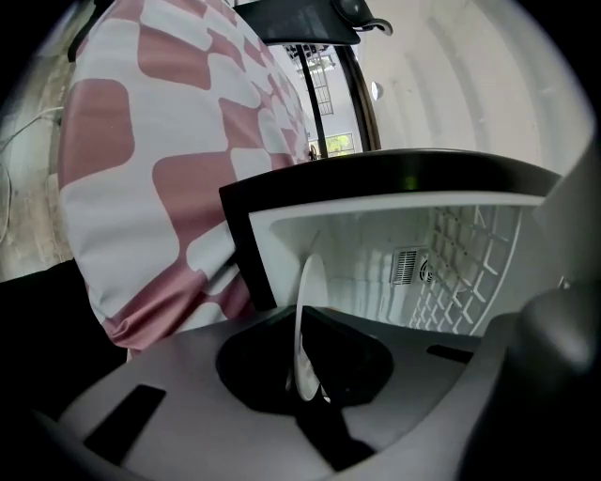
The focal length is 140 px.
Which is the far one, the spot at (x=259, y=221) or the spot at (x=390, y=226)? the spot at (x=390, y=226)
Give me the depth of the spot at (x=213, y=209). 10.9 centimetres
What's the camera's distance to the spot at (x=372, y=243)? 27.5 centimetres
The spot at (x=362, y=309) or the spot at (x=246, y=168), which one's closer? the spot at (x=246, y=168)
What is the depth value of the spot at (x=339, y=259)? 31.0 centimetres
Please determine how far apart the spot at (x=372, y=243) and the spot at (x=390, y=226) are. 5.0 centimetres
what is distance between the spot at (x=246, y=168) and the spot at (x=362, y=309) 40.8 centimetres
